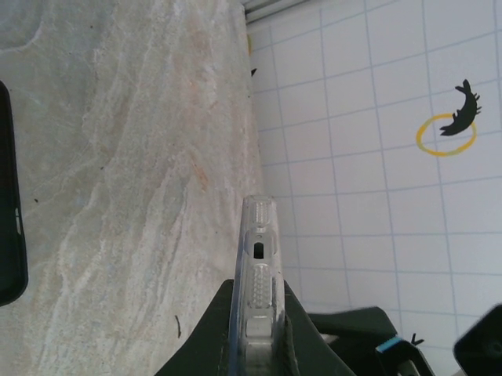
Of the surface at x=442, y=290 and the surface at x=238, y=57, the surface at x=238, y=57 is lower.
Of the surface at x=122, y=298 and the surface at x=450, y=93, the surface at x=122, y=298 is lower.
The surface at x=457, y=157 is 12.0in above the countertop.
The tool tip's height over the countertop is 7.8in.
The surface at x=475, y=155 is 12.9in above the countertop.
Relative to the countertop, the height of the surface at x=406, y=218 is 8.8in.
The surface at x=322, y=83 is 4.2in above the countertop.
